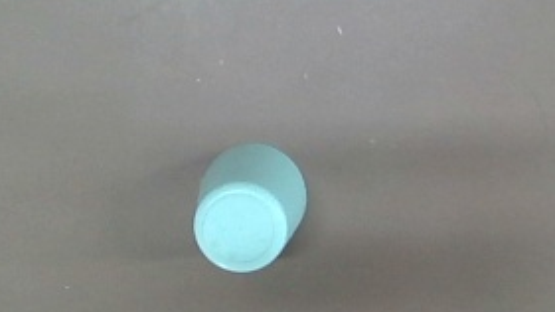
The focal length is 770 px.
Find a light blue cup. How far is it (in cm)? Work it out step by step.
Position in the image: (253, 194)
Edge pixels: (202, 184), (294, 230)
Span in pixels = √((294 − 202)² + (230 − 184)²) = 103 px
Real span ≈ 6.3 cm
Distance from the camera = focal length × real span / span in pixels = 770 × 6.3 / 103 = 47.1 cm
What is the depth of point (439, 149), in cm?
53.7
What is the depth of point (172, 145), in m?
0.536
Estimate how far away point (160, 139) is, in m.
0.536
